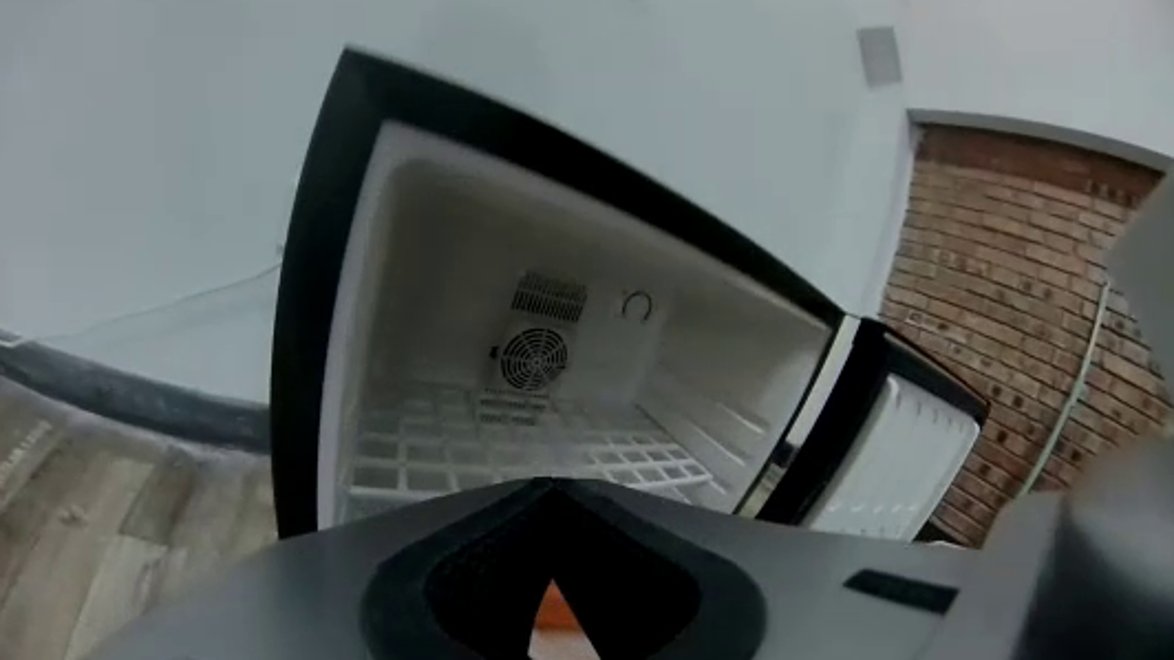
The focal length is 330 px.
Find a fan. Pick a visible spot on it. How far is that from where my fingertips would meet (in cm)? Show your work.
Where the fingertips would meet: at (567, 469), depth ≈ 11.0 cm
Fan: at (535, 354), depth ≈ 37.4 cm
Forward = object depth - fingertip depth = 37.4 - 11.0 = 26.4 cm
Right of the fingertips ≈ -1.9 cm
Down from the fingertips ≈ -1.0 cm
Straight-line distance = √(forward² + right² + down²) = √(26.4² + (-1.9)² + (-1.0)²) = 26.5 cm
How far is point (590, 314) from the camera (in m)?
0.391
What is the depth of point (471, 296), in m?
0.333
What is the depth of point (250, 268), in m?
0.342
